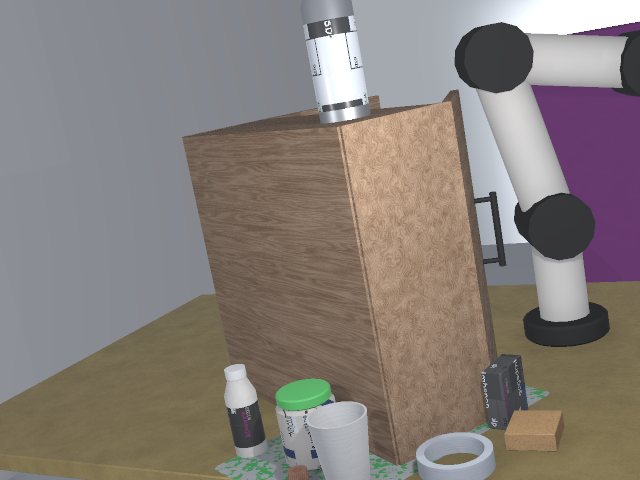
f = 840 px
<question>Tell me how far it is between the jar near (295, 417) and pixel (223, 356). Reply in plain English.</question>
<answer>approx 58 centimetres</answer>
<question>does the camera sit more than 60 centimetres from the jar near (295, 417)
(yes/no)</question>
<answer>Yes</answer>
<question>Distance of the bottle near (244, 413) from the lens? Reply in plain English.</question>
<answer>It's roughly 118 centimetres from the lens.</answer>
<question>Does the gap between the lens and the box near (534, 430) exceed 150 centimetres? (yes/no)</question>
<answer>No</answer>
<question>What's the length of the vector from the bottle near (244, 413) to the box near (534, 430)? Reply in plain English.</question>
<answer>Estimated: 40 centimetres.</answer>
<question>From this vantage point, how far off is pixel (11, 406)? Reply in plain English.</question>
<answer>Approximately 160 centimetres.</answer>
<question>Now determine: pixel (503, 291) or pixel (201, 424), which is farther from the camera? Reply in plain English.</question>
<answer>Pixel (503, 291) is farther.</answer>
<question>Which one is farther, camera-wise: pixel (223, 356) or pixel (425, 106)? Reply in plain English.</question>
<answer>Probably pixel (223, 356).</answer>
